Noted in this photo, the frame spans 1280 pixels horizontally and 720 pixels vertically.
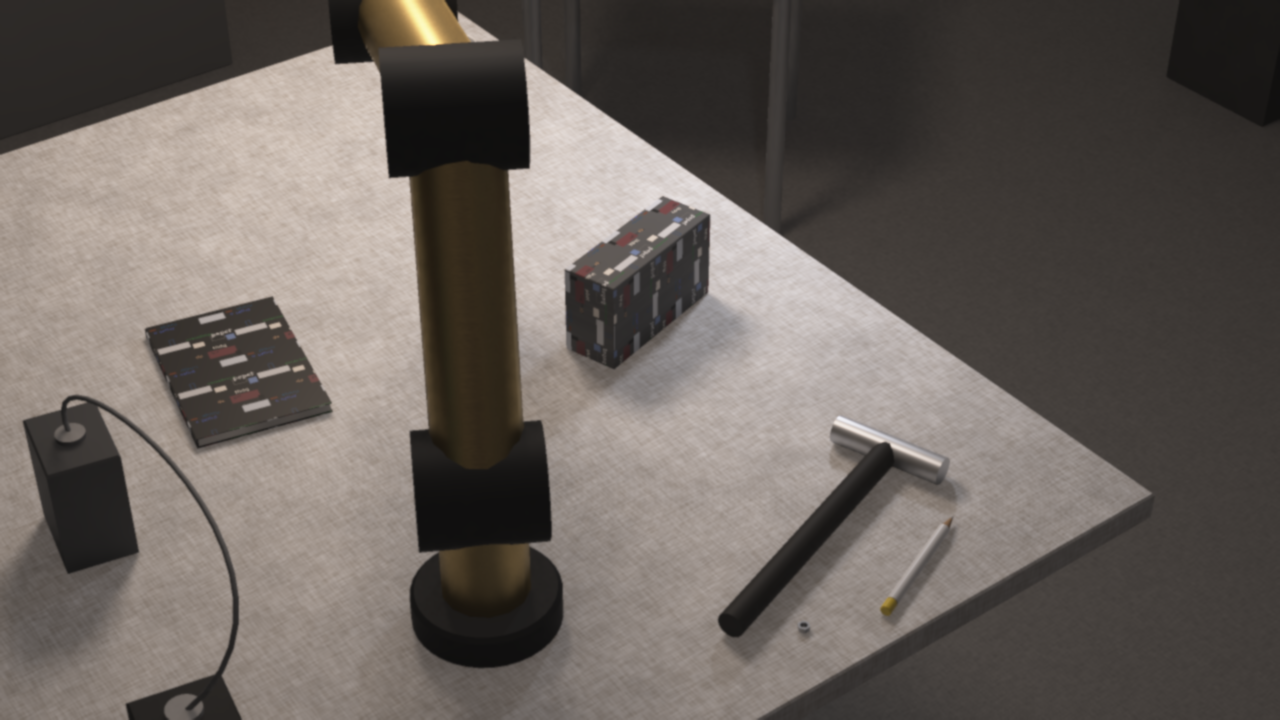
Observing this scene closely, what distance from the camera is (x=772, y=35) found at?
313.9 centimetres

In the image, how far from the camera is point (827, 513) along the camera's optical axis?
182.4 cm

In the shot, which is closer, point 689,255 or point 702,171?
point 689,255

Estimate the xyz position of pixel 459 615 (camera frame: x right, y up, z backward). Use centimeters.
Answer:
(-14.8, -20.9, -170.8)

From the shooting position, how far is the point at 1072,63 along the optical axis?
381.6cm

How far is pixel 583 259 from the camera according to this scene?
6.602 ft

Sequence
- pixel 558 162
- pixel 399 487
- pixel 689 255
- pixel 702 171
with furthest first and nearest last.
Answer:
pixel 702 171
pixel 558 162
pixel 689 255
pixel 399 487

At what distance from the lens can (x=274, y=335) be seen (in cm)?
205.6

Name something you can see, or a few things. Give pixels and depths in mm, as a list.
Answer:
- pen [916, 568]: 1791 mm
- box [637, 281]: 2004 mm

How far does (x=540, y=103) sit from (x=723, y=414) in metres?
0.615

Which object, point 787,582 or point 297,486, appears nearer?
point 787,582

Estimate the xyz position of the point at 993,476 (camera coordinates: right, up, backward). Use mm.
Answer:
(322, -106, -1904)

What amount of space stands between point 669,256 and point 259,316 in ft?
1.360

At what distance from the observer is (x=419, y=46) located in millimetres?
1543

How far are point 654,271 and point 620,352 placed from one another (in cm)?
8.5

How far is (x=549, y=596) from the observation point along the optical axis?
1726 mm

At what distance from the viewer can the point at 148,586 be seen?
178.6 centimetres

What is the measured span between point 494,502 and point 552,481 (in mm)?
276
